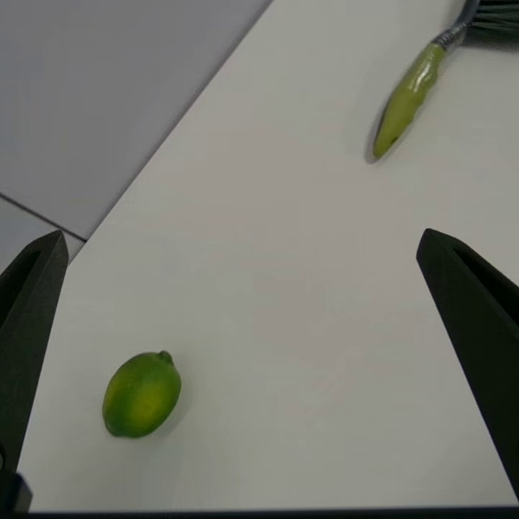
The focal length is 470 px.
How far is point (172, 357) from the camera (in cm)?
48.5
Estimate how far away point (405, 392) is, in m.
0.394
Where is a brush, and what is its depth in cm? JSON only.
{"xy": [419, 86], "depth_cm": 43.4}
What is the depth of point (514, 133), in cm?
42.1
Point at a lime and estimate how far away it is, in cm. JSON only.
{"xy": [142, 394], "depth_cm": 41.6}
